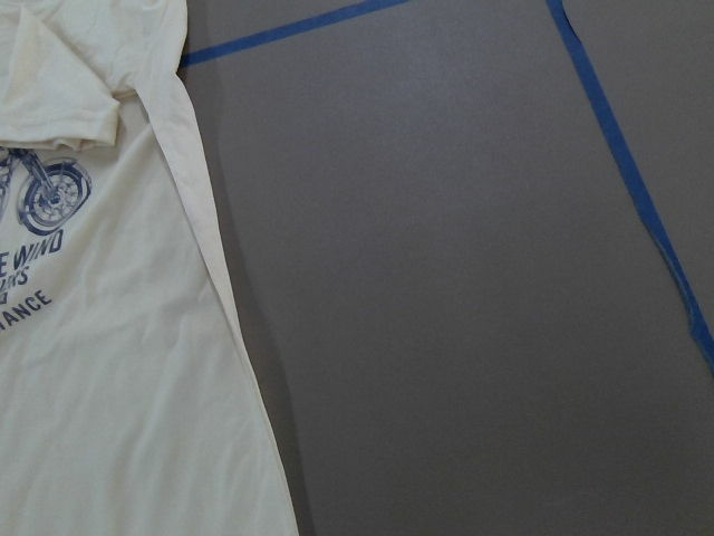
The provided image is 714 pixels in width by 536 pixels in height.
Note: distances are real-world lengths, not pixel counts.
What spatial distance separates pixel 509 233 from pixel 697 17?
0.600ft

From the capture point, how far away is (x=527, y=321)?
0.275m

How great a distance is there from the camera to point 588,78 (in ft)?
1.019

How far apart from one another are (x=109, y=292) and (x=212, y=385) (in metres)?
0.087

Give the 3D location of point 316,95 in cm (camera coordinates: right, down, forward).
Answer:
(-2.7, -11.0, 33.3)

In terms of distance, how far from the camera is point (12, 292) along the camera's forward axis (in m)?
0.303

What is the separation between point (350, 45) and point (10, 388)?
293 mm

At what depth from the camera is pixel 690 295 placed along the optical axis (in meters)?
0.268

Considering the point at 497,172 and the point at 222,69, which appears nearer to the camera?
the point at 497,172

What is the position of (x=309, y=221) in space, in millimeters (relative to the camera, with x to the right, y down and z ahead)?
(-29, -27, 309)

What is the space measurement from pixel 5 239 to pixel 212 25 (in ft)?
0.651

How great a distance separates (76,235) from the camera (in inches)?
12.47

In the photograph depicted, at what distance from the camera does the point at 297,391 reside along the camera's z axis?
28.1 centimetres

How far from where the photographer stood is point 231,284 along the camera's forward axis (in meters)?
0.304

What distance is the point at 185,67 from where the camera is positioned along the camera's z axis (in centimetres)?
35.5

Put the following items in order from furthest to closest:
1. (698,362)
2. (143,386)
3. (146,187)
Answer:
(146,187) → (143,386) → (698,362)

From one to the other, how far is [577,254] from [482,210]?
0.185 ft

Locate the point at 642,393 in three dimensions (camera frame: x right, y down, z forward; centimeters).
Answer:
(14.2, 6.4, 25.8)

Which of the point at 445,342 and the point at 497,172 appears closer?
the point at 445,342

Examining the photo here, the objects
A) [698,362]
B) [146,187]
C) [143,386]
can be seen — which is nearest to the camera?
[698,362]

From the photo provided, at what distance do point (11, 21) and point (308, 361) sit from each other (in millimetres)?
348

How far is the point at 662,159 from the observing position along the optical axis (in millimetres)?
290
